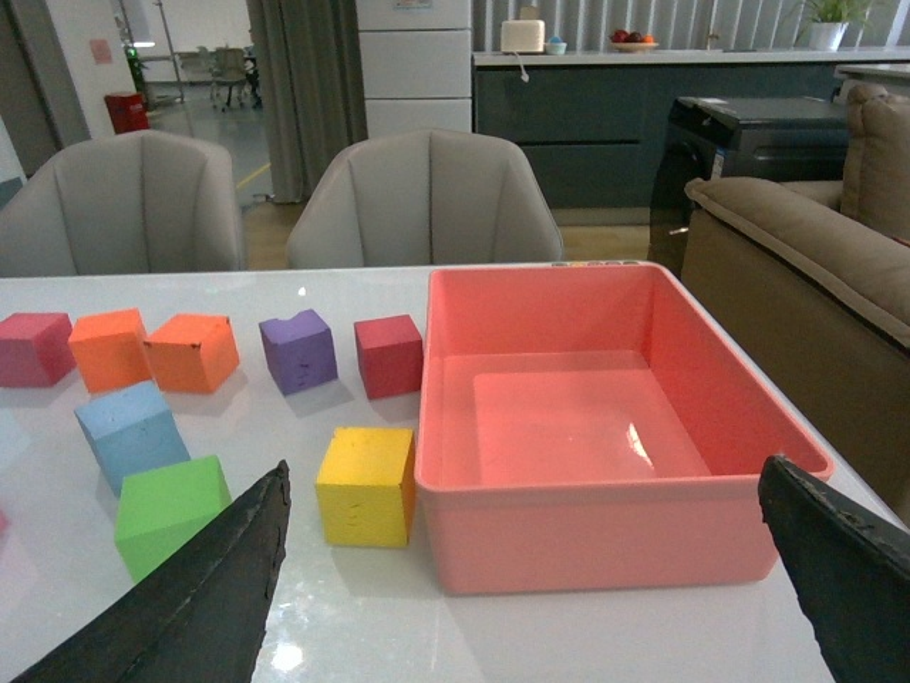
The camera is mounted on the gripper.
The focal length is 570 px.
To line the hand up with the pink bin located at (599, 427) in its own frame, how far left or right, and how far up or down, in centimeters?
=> 12.4 centimeters right and 25.8 centimeters down
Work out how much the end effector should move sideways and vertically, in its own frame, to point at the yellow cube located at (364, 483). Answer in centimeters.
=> 7.0 centimeters left and 19.8 centimeters down
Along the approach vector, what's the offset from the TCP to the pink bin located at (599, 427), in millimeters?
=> roughly 344 millimeters
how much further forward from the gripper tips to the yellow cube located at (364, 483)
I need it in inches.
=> roughly 8.2 inches
